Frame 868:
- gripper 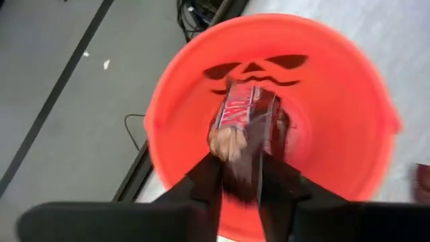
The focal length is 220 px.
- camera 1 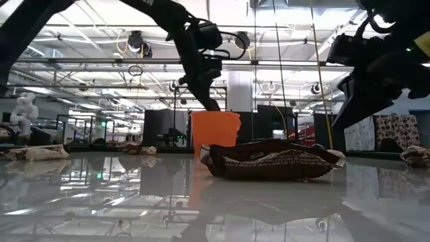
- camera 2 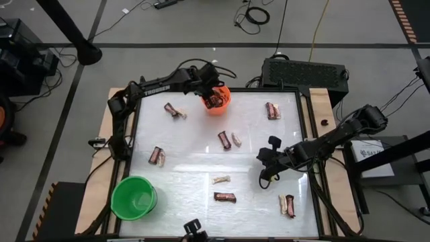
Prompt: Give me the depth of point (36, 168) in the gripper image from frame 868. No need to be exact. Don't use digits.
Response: One thousand three hundred thirty-three millimetres.

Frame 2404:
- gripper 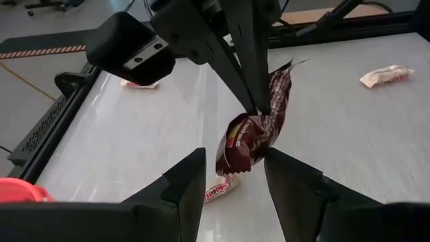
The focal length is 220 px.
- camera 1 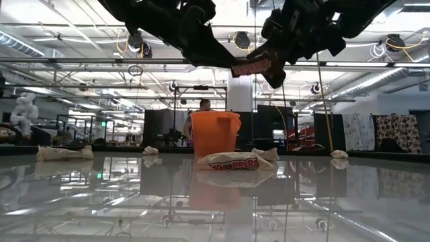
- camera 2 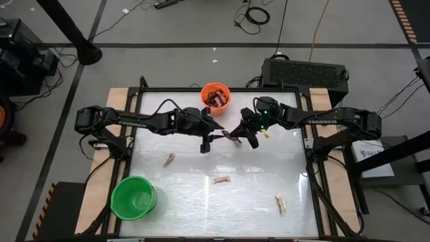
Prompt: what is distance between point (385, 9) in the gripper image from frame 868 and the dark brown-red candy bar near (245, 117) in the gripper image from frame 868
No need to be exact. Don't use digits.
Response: Two hundred eighty-one millimetres.

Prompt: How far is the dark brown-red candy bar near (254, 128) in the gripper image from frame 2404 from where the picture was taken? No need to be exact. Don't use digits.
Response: One hundred thirty-four millimetres.

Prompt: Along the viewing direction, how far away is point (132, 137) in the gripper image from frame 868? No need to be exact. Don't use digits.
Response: One thousand two hundred sixteen millimetres.

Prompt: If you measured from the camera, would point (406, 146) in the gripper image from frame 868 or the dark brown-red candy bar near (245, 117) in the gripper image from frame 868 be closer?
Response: The dark brown-red candy bar near (245, 117) in the gripper image from frame 868.

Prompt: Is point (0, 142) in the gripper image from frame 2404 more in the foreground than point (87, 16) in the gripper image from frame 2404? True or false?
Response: True.

